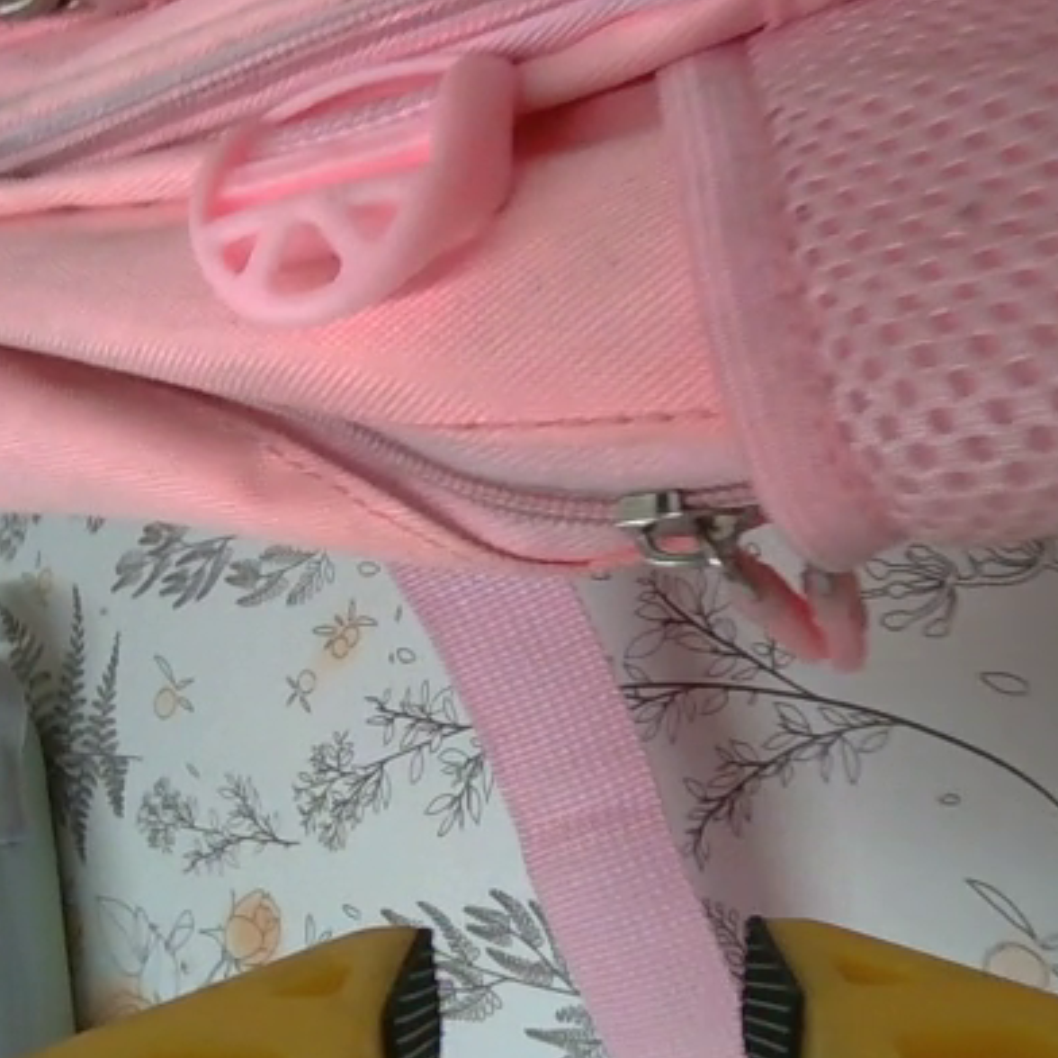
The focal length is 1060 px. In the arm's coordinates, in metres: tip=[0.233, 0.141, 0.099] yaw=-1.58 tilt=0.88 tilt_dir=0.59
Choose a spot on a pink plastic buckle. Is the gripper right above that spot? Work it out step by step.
Pink plastic buckle: at (373, 174)
Going straight down, the gripper lands at: (899, 912)
Error right in the picture ≈ -0.014 m
Error up in the picture ≈ 0.077 m
Picture right, in the arm's axes = (cos(yaw), sin(yaw)) = (cos(-1.58), sin(-1.58)) = (-0.009, -1.000)
Picture up, in the arm's axes = (-sin(yaw), cos(yaw)) = (1.000, -0.009)
Move = error right × picture right + error up × picture up = -0.014 × (-0.009, -1.000) + 0.077 × (1.000, -0.009) = (0.077, 0.013) m
Target = tip + move = (0.233, 0.141) + (0.077, 0.013) = (0.310, 0.154) m
Length of the move = √(0.077² + 0.013²) = 0.078 m
Lined up (within 0.02 m)? 0.078 ≥ 0.02, so no
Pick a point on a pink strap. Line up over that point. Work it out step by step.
Pink strap: at (519, 641)
Going straight down, the gripper lands at: (899, 912)
Error right in the picture ≈ -0.043 m
Error up in the picture ≈ 0.042 m
Picture right, in the arm's axes = (cos(yaw), sin(yaw)) = (cos(-1.58), sin(-1.58)) = (-0.009, -1.000)
Picture up, in the arm's axes = (-sin(yaw), cos(yaw)) = (1.000, -0.009)
Move = error right × picture right + error up × picture up = -0.043 × (-0.009, -1.000) + 0.042 × (1.000, -0.009) = (0.042, 0.043) m
Target = tip + move = (0.233, 0.141) + (0.042, 0.043) = (0.275, 0.184) m
Length of the move = √(0.042² + 0.043²) = 0.060 m
Lined up already (within 0.02 m)? 0.060 ≥ 0.02, so no
